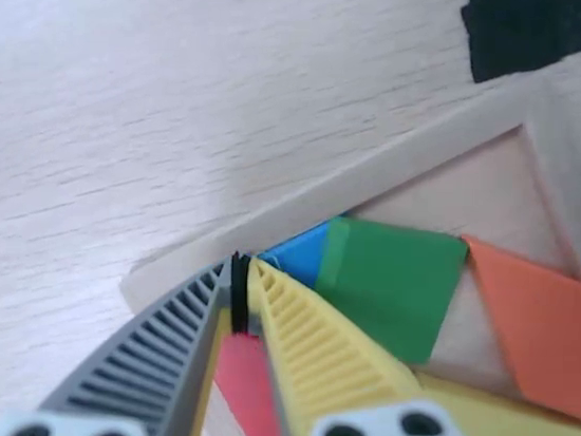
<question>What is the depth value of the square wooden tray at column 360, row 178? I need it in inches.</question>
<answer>About 5.0 inches from the camera.</answer>
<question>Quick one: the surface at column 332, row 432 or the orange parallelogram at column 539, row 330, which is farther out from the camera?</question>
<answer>The more distant is the orange parallelogram at column 539, row 330.</answer>
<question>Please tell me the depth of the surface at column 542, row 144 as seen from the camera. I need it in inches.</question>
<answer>Approximately 5.0 inches.</answer>
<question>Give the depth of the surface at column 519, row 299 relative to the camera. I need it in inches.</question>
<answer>Close to 5.2 inches.</answer>
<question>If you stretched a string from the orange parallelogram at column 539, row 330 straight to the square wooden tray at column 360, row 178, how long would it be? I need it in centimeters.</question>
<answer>It's about 6.4 centimeters.</answer>
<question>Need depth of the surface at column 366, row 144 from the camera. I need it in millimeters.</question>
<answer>Somewhere near 126 millimeters.</answer>
